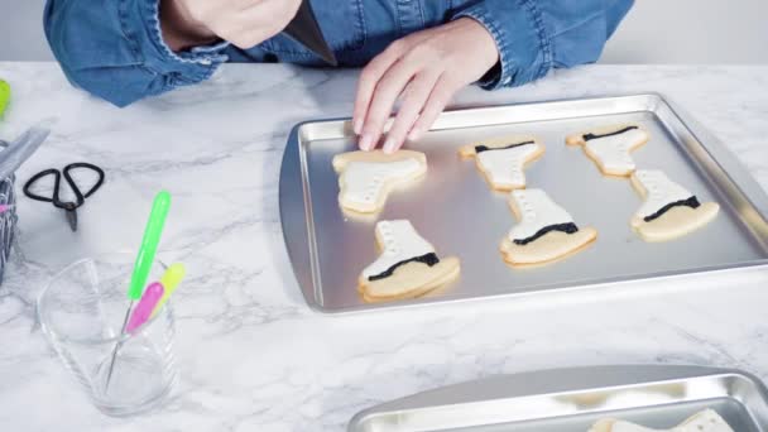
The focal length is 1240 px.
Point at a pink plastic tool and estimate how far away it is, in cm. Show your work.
Position in the image: (145, 306)
Opposite edges: (128, 331), (161, 283)
Size in pixels = √((161 − 128)² + (331 − 283)²) = 58 px
Real size ≈ 3.5 cm
Depth = focal length × real size / size in pixels = 1240 × 3.5 / 58 = 74.8 cm
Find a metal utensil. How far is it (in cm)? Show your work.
Position in the image: (72, 186)
Opposite edges: (24, 193), (102, 183)
Size in pixels = √((102 − 24)² + (193 − 183)²) = 79 px
Real size ≈ 5.7 cm
Depth = focal length × real size / size in pixels = 1240 × 5.7 / 79 = 89.5 cm
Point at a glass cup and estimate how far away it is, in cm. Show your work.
Position in the image: (102, 337)
Opposite edges: (70, 264), (150, 408)
Size in pixels = √((150 − 70)² + (408 − 264)²) = 165 px
Real size ≈ 10.5 cm
Depth = focal length × real size / size in pixels = 1240 × 10.5 / 165 = 78.9 cm
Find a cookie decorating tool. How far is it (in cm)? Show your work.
Position in the image: (143, 262)
Opposite edges: (105, 385), (166, 191)
Size in pixels = √((166 − 105)² + (385 − 191)²) = 203 px
Real size ≈ 12.6 cm
Depth = focal length × real size / size in pixels = 1240 × 12.6 / 203 = 77.0 cm
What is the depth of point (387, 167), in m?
0.96
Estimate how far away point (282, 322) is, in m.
0.83
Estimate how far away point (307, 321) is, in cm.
82.8
